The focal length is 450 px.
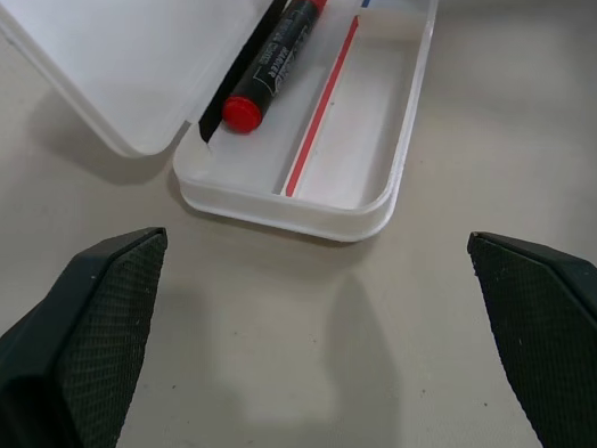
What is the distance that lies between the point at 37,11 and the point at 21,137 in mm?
124

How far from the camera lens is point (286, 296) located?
163 millimetres

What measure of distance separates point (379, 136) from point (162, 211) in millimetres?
100

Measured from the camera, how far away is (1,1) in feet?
0.366

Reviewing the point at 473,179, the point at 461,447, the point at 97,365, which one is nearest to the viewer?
the point at 97,365

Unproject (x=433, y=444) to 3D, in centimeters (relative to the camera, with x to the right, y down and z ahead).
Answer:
(3.9, 6.4, 13.2)

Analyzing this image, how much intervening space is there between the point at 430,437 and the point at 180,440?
0.243 feet

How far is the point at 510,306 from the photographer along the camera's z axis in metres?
0.087

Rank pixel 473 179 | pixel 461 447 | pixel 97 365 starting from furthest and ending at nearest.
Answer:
pixel 473 179, pixel 461 447, pixel 97 365

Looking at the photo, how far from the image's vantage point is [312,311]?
0.519 feet

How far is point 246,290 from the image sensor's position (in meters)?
0.165

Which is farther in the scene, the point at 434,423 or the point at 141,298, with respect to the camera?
the point at 434,423

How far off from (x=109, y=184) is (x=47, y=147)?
0.045 m

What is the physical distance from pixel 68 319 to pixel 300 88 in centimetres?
18.0

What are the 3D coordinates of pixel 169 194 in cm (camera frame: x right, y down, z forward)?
(-5.7, -1.3, 19.8)

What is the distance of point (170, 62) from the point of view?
16.6 cm

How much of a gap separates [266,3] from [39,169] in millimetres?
136

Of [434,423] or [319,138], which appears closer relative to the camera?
[434,423]

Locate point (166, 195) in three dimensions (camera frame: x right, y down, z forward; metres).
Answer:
(-0.058, -0.013, 0.198)

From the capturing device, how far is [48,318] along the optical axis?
0.061m

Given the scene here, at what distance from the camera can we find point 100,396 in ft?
0.221

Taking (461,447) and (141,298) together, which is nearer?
(141,298)

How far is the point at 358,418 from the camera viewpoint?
0.138m
